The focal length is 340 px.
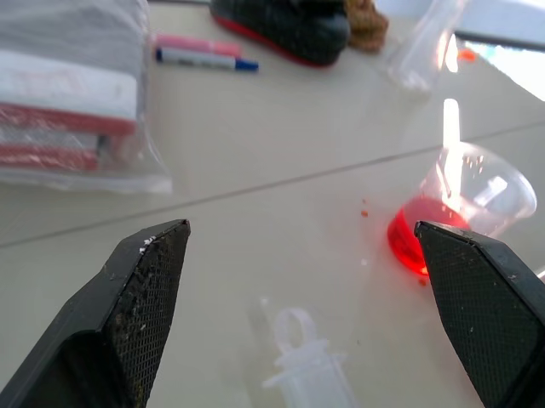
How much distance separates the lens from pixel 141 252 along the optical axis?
0.07 m

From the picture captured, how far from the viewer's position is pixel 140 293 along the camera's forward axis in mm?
66

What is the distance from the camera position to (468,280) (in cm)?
7.7

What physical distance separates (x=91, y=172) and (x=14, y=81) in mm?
79

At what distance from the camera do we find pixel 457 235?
0.08 meters

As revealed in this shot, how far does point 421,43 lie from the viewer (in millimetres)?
495

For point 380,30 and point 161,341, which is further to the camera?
point 380,30

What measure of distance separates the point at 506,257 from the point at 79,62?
0.29 m

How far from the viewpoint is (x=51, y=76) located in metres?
0.23

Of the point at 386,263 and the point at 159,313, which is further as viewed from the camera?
the point at 386,263

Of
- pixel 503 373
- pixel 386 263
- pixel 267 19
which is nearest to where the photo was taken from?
pixel 503 373

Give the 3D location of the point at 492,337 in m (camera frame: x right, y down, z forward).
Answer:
(0.045, 0.027, 0.068)

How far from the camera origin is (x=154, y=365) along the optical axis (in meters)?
0.07

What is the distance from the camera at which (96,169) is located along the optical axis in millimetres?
271

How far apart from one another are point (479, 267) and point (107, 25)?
0.32 m

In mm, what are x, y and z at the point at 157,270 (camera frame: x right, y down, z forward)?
(-26, 15, 76)

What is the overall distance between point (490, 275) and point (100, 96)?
266mm

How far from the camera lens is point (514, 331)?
6.2 cm

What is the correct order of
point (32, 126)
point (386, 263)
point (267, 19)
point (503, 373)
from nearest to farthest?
point (503, 373) → point (32, 126) → point (386, 263) → point (267, 19)

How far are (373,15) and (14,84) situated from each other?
55.4 cm

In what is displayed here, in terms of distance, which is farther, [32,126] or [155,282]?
[32,126]

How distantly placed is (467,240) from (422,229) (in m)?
0.02

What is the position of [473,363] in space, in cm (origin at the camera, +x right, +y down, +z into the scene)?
(4.5, 3.5, 7.4)
